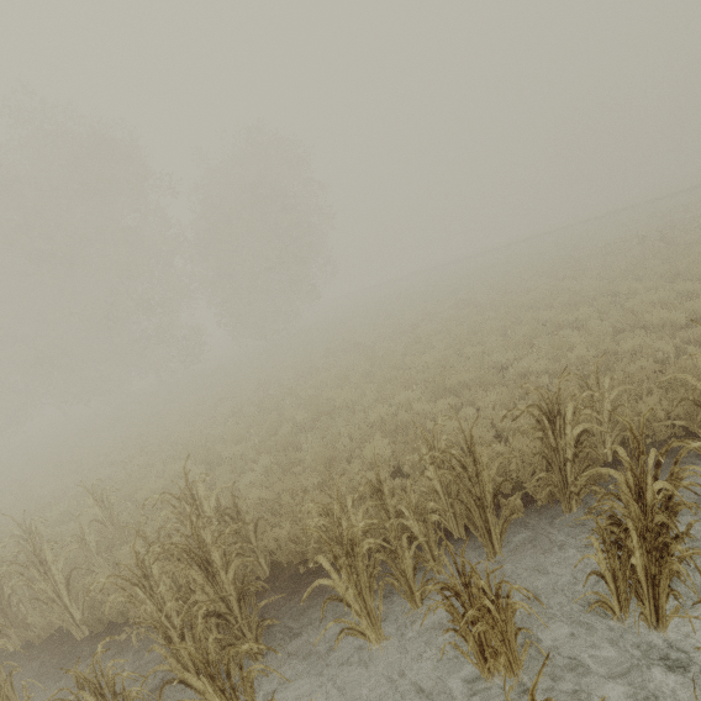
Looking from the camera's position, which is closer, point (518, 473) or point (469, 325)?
point (518, 473)

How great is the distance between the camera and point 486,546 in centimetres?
463

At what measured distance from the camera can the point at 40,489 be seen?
13.3 m

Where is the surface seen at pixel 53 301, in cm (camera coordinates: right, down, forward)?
(-1880, -302, 2565)

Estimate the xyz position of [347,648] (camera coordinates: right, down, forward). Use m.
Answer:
(-0.03, 3.32, 4.25)

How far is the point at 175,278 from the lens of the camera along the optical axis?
1055 inches

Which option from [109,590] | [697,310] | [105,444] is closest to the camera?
[109,590]

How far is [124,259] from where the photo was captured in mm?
24194

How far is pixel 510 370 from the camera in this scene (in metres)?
9.10

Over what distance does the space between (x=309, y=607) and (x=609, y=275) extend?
14.9 m

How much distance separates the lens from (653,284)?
11.4 m

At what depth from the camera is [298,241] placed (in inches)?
1221

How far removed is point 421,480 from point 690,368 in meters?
4.57

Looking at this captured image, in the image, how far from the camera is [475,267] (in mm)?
34192

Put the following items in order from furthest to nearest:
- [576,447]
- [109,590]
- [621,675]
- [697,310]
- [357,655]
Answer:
1. [697,310]
2. [109,590]
3. [576,447]
4. [357,655]
5. [621,675]

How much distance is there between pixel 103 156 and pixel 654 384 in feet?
91.4

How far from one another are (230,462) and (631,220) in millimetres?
28966

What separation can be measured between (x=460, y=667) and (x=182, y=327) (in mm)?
26550

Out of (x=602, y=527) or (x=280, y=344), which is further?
(x=280, y=344)

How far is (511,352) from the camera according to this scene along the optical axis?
9.93 m

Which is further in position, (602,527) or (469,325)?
(469,325)
